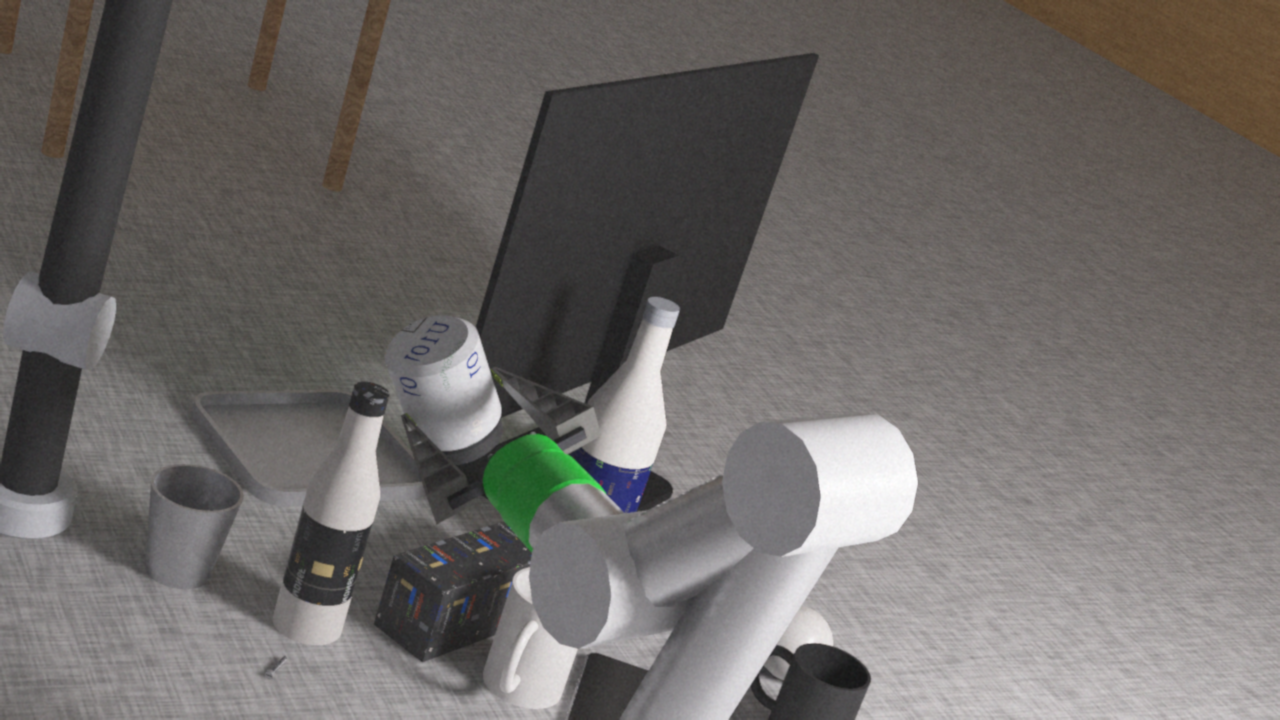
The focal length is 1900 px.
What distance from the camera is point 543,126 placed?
1618mm

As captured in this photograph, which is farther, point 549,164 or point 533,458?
point 549,164

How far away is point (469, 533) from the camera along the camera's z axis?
1.707 meters

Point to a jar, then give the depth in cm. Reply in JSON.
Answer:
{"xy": [446, 386], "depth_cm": 140.0}

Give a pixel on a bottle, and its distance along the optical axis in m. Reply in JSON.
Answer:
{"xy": [334, 527], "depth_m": 1.561}

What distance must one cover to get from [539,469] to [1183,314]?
227.0 cm

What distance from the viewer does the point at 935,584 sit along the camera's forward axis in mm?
2069

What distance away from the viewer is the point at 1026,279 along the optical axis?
322.3 centimetres

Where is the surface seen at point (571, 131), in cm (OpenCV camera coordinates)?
(-6.0, -20.1, 166.4)

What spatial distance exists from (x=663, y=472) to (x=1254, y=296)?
1.865m

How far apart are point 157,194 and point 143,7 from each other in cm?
93.9

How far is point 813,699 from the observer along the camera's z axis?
163.6 centimetres

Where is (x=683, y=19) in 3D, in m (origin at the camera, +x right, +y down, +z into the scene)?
(0.097, -0.763, 4.248)

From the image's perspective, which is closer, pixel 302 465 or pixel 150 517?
pixel 150 517

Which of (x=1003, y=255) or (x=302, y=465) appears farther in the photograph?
(x=1003, y=255)

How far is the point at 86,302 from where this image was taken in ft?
5.109

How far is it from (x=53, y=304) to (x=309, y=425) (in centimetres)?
44.3

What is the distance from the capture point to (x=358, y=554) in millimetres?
1587

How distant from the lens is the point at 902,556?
210.7cm
